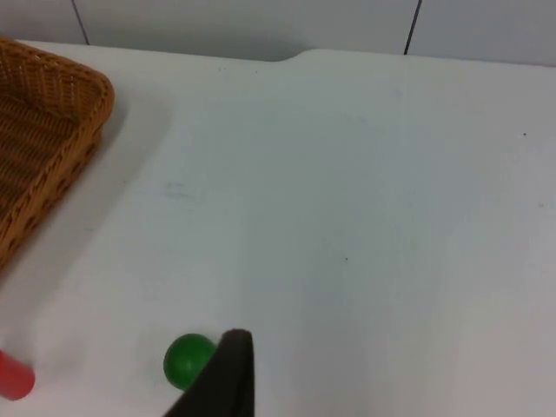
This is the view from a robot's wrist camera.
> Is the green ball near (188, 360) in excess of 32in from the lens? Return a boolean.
False
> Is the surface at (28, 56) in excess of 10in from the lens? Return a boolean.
True
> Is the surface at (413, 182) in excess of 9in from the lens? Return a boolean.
True
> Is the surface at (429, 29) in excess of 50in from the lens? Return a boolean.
False
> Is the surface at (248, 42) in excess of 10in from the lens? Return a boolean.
True
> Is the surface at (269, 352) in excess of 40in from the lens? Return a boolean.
False
